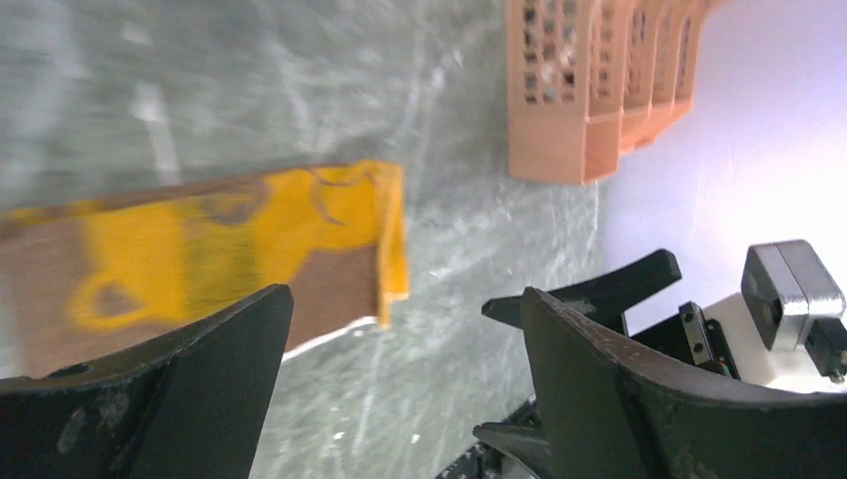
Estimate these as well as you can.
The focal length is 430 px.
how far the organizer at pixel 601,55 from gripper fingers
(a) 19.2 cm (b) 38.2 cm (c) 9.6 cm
b
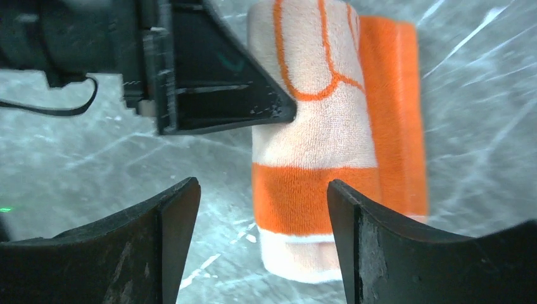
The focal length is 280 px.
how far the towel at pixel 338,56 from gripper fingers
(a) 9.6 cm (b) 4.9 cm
a
